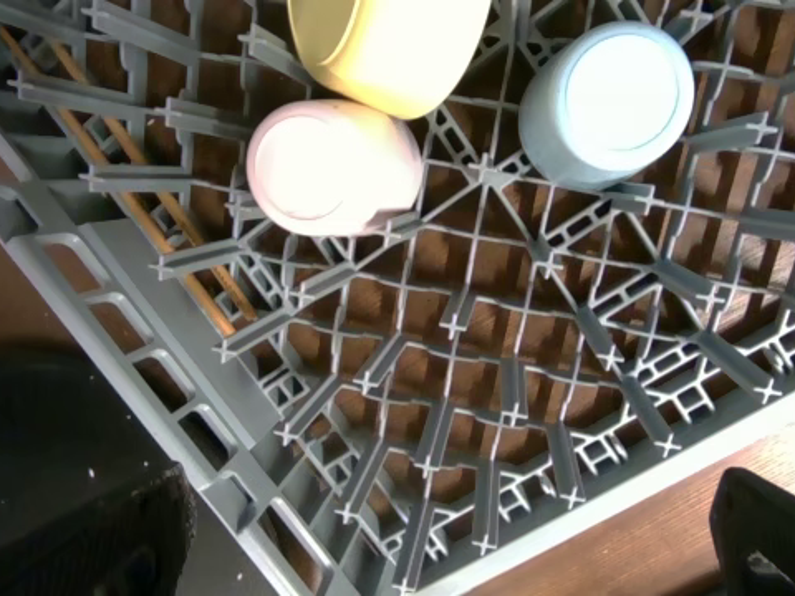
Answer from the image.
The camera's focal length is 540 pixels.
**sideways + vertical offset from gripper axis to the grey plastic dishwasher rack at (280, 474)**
Move 103 mm to the left and 168 mm down.

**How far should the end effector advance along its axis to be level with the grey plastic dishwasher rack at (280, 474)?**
That'd be 185 mm.

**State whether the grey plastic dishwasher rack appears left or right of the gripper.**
I'm going with left.

